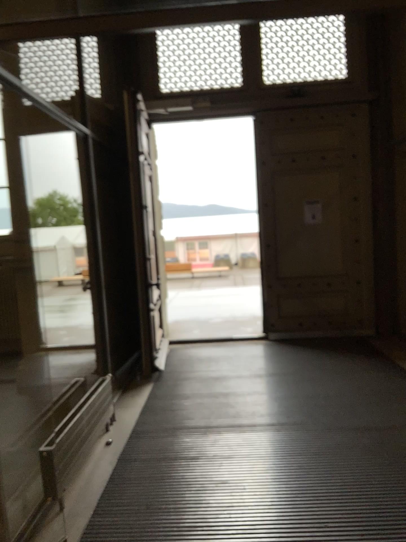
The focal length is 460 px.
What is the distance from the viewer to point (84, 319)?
15.2 feet

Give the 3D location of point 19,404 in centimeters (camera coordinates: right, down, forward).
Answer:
(-163, 119, 404)

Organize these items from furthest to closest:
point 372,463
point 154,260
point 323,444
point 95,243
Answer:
point 154,260 > point 95,243 > point 323,444 > point 372,463

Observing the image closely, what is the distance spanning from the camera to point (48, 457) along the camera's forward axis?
236 cm

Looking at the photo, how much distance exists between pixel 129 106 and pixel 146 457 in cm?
314

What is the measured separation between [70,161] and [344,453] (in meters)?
3.58

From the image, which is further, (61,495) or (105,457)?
(105,457)

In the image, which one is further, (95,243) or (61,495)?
(95,243)

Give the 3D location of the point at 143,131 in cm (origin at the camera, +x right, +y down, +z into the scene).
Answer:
(-59, -135, 445)

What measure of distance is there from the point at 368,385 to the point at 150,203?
266cm

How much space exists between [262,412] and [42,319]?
241 cm

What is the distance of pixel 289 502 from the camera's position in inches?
95.9

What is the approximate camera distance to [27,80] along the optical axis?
4355 mm

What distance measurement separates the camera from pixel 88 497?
261 centimetres

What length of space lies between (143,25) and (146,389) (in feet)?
10.6

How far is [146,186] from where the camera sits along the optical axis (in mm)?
4484

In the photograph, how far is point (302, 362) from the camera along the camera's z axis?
483 cm

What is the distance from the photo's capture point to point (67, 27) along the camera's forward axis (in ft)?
6.01

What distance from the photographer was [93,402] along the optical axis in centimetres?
308

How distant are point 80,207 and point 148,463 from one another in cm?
268

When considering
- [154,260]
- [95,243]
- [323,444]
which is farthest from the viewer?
[154,260]

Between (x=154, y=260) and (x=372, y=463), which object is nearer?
(x=372, y=463)

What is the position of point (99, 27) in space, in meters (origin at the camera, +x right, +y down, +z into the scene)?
(-0.42, -0.97, 1.83)
